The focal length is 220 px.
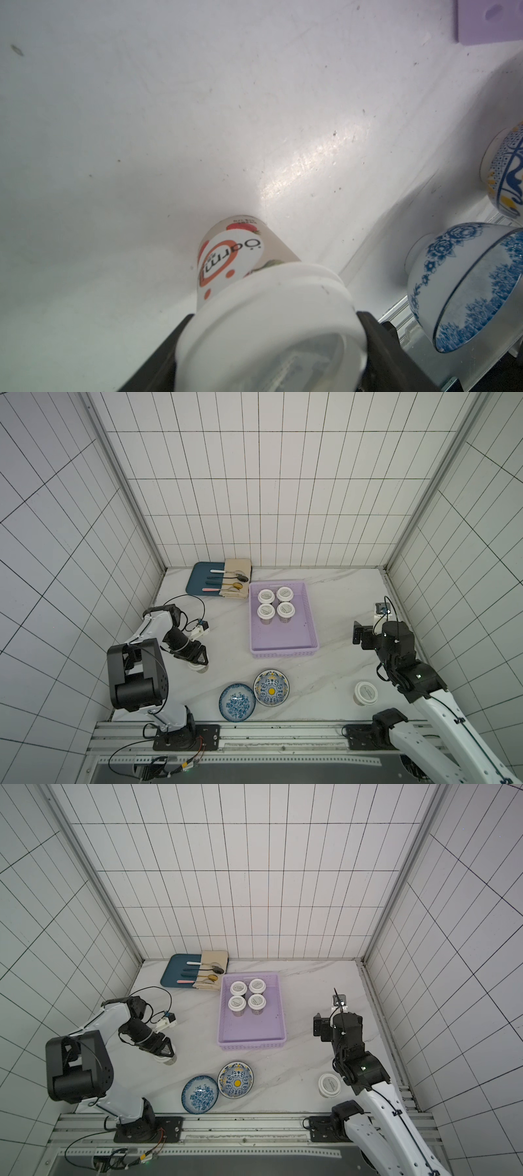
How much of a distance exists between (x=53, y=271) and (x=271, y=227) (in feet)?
0.353

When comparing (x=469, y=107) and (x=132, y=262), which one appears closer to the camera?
(x=132, y=262)

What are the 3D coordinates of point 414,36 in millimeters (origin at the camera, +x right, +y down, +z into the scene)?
(91, -89, 126)

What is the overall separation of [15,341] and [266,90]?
0.162 m

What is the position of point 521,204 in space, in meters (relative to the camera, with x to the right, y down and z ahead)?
(0.207, 0.006, 0.164)

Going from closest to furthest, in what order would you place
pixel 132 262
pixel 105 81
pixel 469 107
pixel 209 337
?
1. pixel 209 337
2. pixel 105 81
3. pixel 132 262
4. pixel 469 107

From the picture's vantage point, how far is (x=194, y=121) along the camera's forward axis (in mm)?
101

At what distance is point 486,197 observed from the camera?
236mm

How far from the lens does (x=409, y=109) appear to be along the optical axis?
146mm

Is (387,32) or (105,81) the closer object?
(105,81)

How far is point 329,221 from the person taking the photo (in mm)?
157

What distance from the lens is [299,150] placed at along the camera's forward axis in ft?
0.416

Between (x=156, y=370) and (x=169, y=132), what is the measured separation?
8.2 centimetres

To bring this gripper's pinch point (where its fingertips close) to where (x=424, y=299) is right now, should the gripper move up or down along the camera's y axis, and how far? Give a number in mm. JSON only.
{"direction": "down", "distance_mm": 27}

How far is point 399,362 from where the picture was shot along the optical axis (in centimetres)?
6.2

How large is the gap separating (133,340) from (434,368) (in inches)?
18.77

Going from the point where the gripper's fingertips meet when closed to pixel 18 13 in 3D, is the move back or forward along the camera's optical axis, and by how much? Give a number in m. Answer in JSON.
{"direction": "back", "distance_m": 0.022}

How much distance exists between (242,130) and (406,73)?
11.1 centimetres

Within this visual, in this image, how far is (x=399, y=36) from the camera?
123mm

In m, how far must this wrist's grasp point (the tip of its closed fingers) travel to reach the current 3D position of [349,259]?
0.111

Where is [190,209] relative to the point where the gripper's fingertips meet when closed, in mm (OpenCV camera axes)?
(-41, -44, 21)

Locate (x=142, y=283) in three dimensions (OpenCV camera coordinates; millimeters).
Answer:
(-63, 44, 120)

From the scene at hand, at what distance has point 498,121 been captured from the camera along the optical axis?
0.637 feet

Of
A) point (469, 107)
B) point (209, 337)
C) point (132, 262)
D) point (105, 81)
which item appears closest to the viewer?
point (209, 337)

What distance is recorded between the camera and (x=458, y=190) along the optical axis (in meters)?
0.208

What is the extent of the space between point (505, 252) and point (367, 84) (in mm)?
208
